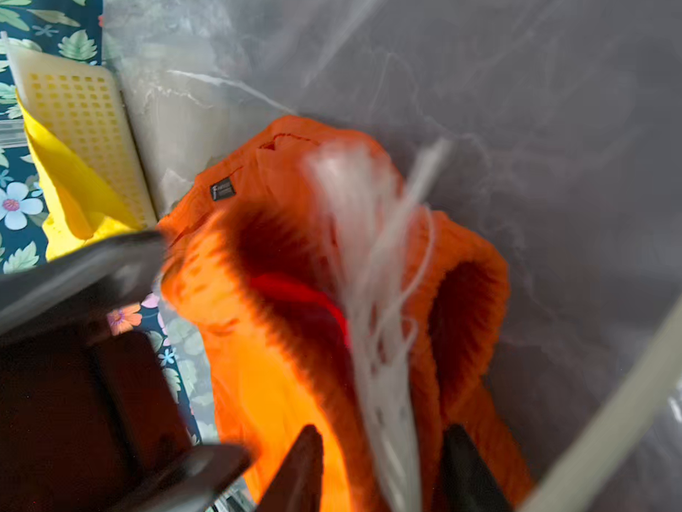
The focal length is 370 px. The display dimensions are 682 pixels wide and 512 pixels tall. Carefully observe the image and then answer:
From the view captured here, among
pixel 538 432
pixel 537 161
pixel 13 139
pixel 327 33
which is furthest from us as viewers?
pixel 13 139

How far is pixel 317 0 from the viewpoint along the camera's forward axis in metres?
0.16

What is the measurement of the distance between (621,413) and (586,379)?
12mm

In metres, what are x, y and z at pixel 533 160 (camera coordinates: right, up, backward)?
(0.057, 0.027, -0.103)

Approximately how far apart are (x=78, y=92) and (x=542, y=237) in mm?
585

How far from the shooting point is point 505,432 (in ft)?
0.46

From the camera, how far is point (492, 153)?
11.3 centimetres

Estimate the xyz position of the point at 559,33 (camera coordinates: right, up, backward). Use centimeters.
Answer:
(5.7, 5.4, -8.8)

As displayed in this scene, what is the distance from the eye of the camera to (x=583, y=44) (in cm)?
8.4

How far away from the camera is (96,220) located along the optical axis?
0.46 metres

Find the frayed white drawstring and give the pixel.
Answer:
[374,267]

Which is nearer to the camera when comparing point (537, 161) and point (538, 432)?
point (537, 161)

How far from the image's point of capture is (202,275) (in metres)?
0.11

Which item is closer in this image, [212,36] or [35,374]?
[35,374]

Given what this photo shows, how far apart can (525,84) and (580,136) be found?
21 millimetres

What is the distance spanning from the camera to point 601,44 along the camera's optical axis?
0.08 meters

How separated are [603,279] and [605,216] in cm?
1.7

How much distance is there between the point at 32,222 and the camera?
81.9 cm
